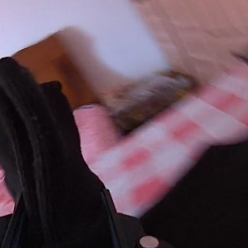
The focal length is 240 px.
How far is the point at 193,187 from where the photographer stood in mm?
295

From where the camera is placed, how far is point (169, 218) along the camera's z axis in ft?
0.895

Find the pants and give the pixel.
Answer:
[37,122]

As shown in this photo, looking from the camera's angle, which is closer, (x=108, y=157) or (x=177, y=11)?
(x=108, y=157)

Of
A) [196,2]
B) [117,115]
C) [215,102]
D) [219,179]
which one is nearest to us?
[219,179]

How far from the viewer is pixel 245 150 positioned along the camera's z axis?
0.295m

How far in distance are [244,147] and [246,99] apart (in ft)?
0.528

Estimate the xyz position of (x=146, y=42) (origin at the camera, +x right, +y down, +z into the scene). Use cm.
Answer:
(19.9, -63.9, 187.9)

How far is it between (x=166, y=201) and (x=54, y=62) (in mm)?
1555

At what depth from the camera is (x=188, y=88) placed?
1.581 meters

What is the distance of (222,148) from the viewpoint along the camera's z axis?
1.063 ft

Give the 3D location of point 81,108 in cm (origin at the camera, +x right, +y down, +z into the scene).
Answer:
(-27.0, -10.1, 157.8)

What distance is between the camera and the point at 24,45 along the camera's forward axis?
171.5 cm

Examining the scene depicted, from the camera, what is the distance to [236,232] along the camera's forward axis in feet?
0.696

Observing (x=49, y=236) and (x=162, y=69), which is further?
(x=162, y=69)

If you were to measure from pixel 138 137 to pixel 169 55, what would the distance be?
1441mm

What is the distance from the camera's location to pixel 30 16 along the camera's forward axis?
5.461 ft

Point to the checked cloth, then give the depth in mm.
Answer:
(167, 146), 441 mm

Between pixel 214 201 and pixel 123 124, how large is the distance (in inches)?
52.45
